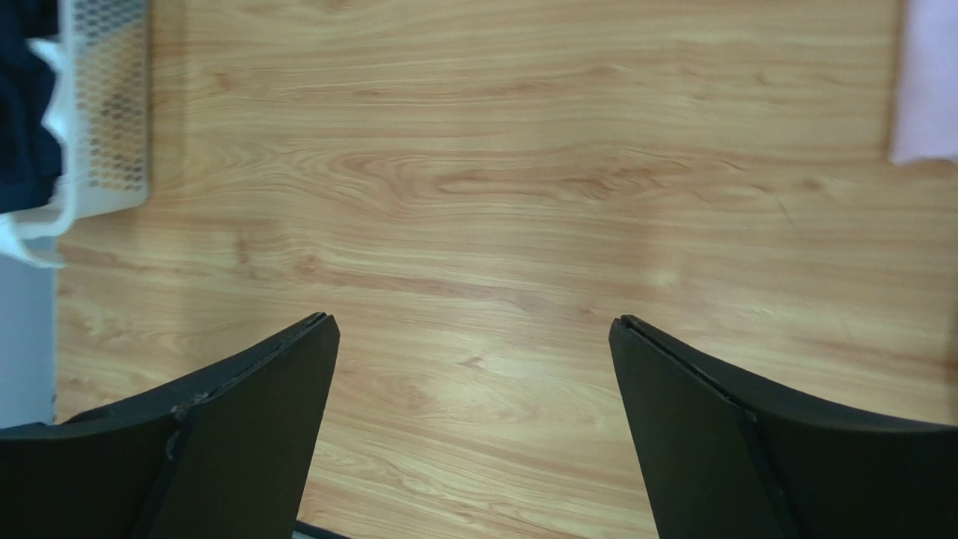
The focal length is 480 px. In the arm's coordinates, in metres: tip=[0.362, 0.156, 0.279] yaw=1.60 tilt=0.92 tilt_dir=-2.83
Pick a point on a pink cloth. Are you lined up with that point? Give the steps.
Pink cloth: pixel (926, 129)
Where the gripper would land if it went straight down: (585, 286)
Gap right in the picture ≈ 0.220 m
Gap up in the picture ≈ 0.105 m
Picture right, in the arm's axes = (cos(yaw), sin(yaw)) = (cos(1.60), sin(1.60)) = (-0.029, 1.000)
Picture up, in the arm's axes = (-sin(yaw), cos(yaw)) = (-1.000, -0.029)
Move = gap right * picture right + gap up * picture up = 0.220 * (-0.029, 1.000) + 0.105 * (-1.000, -0.029) = (-0.111, 0.217) m
Goal = tip + move = (0.362, 0.156) + (-0.111, 0.217) = (0.251, 0.373) m
Length of the move = sqrt((-0.111)^2 + 0.217^2) = 0.244 m
Lined up (within 0.02 m)? 0.244 >= 0.02, so no
